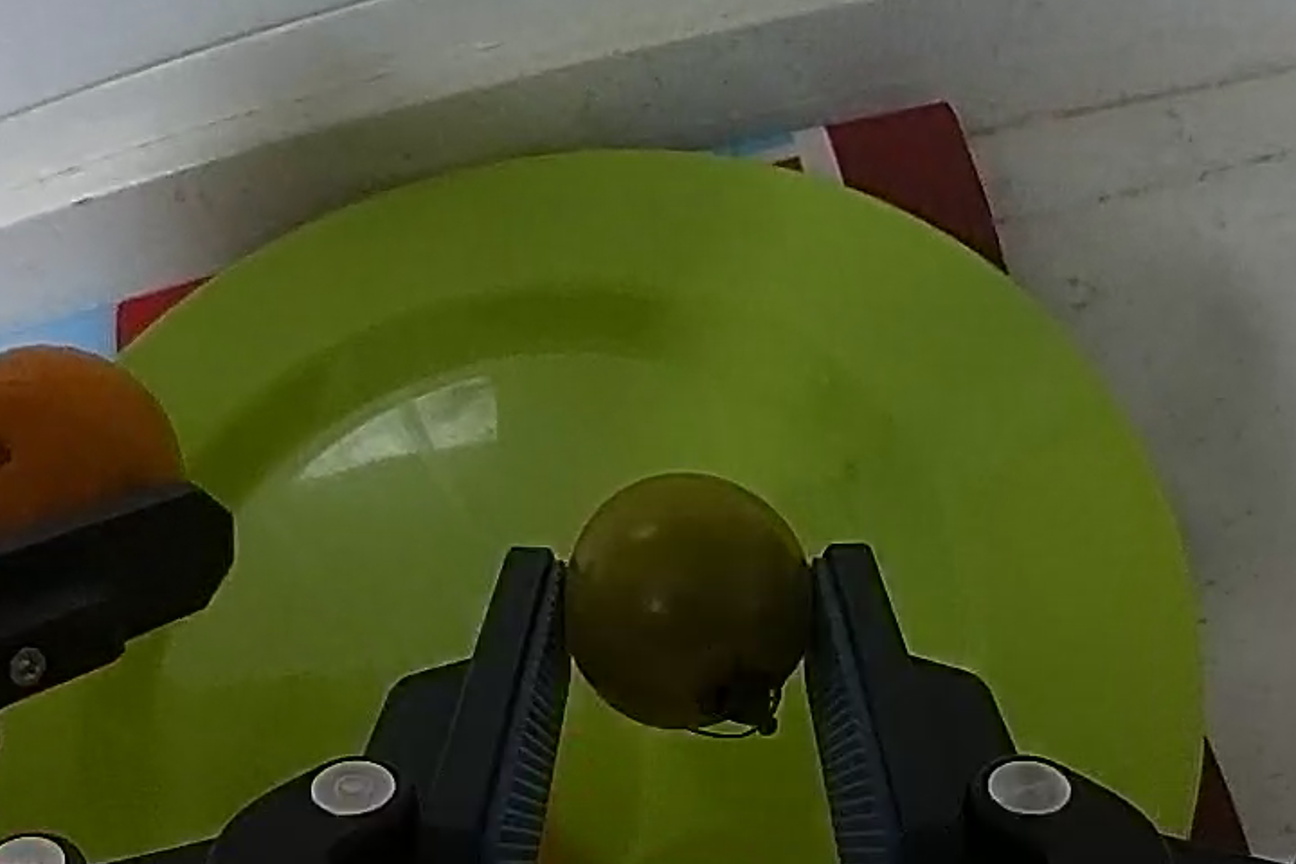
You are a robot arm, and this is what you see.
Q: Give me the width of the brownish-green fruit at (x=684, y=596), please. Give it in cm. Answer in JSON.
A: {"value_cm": 2.5}
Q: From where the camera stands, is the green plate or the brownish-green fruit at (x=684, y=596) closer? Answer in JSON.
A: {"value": "brownish-green fruit"}
